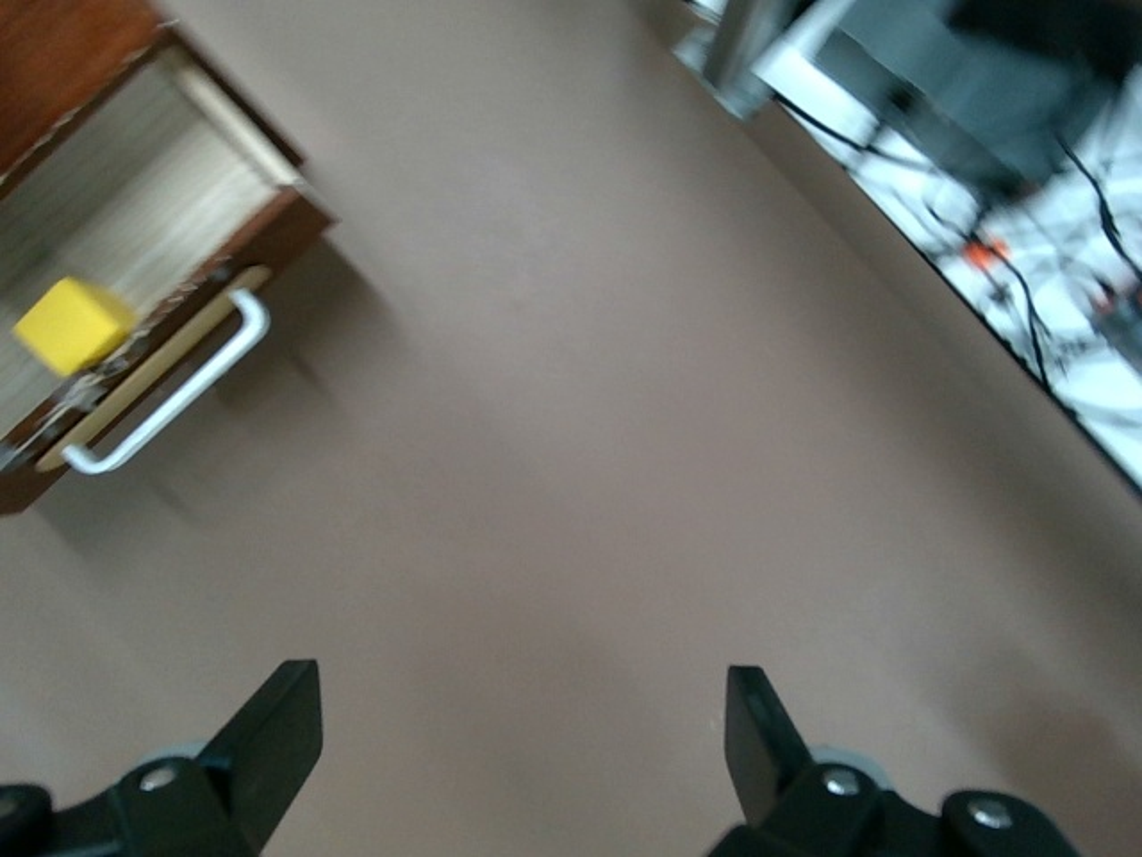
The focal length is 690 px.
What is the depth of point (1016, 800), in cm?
9.7
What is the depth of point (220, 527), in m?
0.624
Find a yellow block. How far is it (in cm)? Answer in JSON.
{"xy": [81, 320], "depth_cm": 44.3}
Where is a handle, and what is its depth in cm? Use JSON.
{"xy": [74, 450], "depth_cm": 46.9}
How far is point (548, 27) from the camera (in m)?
0.621
